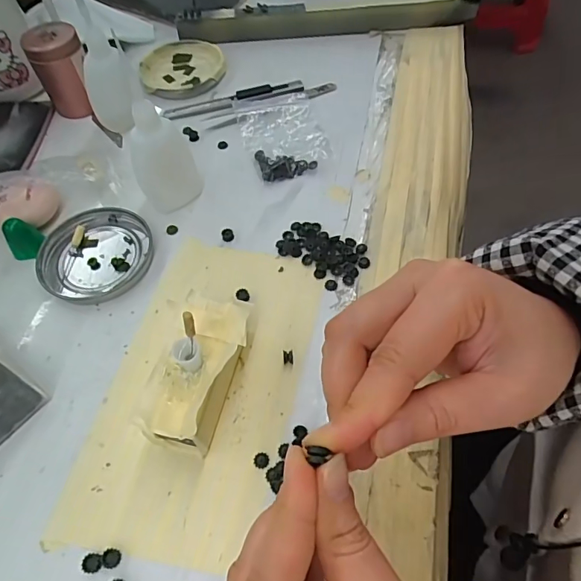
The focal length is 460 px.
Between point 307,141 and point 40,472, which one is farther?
point 307,141

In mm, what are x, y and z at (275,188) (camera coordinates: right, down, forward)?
(-11, -80, 360)

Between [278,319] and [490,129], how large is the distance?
1514 mm

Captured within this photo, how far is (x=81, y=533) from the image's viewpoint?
0.237 metres

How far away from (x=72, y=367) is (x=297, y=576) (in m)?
0.208

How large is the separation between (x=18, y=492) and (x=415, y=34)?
506mm

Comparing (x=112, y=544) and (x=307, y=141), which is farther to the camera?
(x=307, y=141)

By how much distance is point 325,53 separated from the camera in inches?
17.79

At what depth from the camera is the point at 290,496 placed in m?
0.149

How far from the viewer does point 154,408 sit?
23.6 centimetres

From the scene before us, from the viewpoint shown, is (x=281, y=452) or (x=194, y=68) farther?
(x=194, y=68)

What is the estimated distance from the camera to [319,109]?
405 millimetres

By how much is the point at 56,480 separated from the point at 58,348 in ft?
0.270

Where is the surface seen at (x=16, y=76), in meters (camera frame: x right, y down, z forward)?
(-0.247, -0.193, 0.415)

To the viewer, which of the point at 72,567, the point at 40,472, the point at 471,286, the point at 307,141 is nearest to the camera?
the point at 471,286

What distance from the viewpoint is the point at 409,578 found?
221 mm

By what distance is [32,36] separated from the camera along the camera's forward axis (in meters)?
0.377

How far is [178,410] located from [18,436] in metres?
0.106

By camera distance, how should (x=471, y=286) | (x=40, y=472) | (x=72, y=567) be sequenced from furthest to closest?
(x=40, y=472)
(x=72, y=567)
(x=471, y=286)

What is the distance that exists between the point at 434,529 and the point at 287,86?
366 millimetres

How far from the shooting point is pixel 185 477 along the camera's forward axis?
0.250 metres

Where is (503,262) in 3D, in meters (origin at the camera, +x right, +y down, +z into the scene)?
(0.100, -0.013, 0.215)

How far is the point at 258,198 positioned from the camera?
356 millimetres
